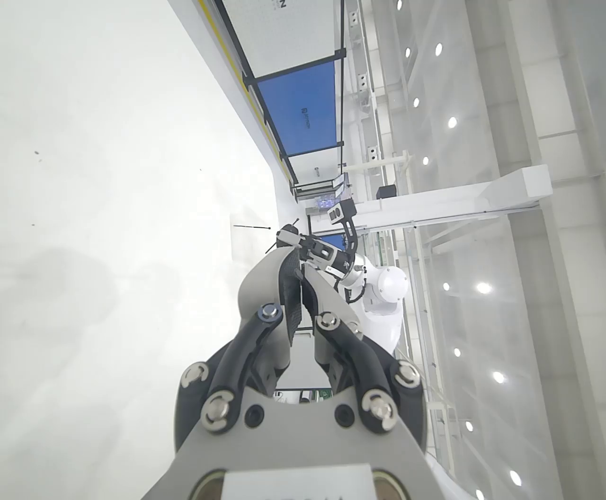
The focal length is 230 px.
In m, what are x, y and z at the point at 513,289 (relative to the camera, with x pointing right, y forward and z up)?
(2.952, 2.906, -0.344)

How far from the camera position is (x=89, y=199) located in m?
0.17

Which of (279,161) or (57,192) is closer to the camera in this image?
(57,192)

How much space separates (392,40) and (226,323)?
677.7 centimetres

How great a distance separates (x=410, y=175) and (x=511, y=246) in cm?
263.8

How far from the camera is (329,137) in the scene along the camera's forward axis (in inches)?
116.71

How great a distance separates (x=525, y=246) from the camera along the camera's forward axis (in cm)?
280.1

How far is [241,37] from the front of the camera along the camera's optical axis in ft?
5.45

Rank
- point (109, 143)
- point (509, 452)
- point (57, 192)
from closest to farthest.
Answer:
point (57, 192)
point (109, 143)
point (509, 452)

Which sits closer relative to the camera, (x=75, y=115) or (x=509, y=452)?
(x=75, y=115)

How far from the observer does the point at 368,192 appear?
489.0cm

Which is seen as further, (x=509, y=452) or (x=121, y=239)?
(x=509, y=452)

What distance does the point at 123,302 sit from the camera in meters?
0.19

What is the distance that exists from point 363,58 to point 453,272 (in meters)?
4.68

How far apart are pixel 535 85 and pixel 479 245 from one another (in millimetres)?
2105

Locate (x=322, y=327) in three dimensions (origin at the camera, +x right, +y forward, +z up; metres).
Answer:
(0.009, 0.085, -0.025)

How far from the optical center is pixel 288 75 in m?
2.02

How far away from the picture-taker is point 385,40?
450.6 centimetres

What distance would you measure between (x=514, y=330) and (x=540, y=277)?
2.652ft

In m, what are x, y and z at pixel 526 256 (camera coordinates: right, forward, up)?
(2.999, 2.773, 0.104)

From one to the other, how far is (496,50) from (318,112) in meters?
2.57

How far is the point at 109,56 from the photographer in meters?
0.20

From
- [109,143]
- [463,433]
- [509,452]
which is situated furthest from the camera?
[463,433]
